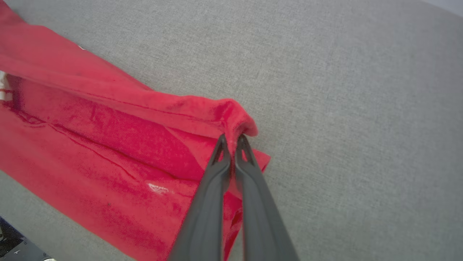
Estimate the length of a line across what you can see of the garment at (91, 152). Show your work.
Real size ~ 15.5 cm
Edges: (65, 214), (126, 73)
Size in the image = sqrt((126 - 65)**2 + (214 - 73)**2) = 154 px
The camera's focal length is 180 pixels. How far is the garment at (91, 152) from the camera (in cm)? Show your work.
Distance = focal length * real size / size in the image = 180 * 15.5 / 154 = 18.1 cm
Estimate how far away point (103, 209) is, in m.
0.161
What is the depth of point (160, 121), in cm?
17.1
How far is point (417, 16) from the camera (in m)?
0.225
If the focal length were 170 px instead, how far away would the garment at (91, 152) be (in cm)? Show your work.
Distance = focal length * real size / size in the image = 170 * 15.5 / 154 = 17.1 cm
